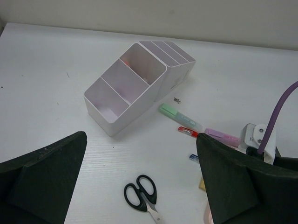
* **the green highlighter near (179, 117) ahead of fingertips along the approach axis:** 20 cm.
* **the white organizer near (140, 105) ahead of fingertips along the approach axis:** 18 cm.
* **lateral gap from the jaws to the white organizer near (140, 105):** 1 cm left.
